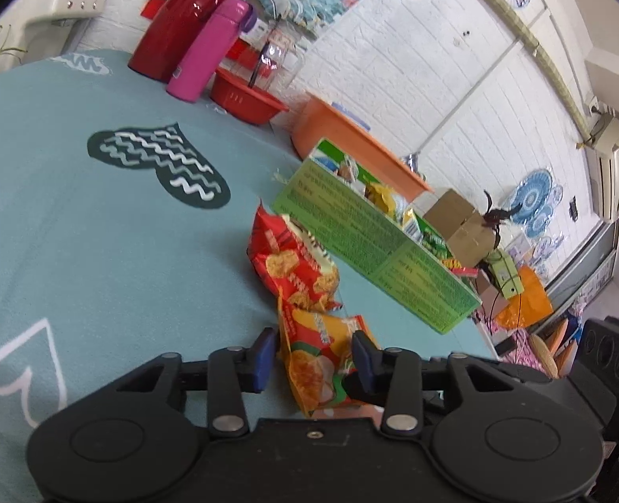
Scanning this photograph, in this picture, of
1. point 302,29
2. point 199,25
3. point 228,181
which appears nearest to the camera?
point 228,181

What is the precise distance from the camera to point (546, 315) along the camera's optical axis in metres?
1.06

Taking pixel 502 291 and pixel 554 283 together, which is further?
pixel 554 283

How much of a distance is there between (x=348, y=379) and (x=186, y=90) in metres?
0.47

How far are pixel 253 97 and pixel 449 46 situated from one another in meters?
0.57

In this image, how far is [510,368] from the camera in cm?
17.2

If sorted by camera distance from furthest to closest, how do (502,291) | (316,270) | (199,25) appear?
(502,291), (199,25), (316,270)

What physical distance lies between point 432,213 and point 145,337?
3.225 feet

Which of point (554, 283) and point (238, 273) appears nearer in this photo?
point (238, 273)

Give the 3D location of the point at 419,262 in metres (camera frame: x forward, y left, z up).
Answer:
(0.304, -0.119, -0.012)

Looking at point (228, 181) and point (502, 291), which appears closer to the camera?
point (228, 181)

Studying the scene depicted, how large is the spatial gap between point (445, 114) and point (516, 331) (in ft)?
4.32

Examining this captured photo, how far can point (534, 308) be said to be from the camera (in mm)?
1081

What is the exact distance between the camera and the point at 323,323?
5.95 inches

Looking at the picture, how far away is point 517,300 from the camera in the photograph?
3.543 feet

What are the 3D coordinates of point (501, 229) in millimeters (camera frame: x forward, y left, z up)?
(1139, -877, 110)

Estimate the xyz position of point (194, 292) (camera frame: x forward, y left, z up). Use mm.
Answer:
(160, 67, -23)

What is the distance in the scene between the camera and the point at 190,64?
0.37m

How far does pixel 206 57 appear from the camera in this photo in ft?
1.22

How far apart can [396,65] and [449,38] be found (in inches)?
7.72

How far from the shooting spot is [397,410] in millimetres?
62

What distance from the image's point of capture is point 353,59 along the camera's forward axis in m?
0.60

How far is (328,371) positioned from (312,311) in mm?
47
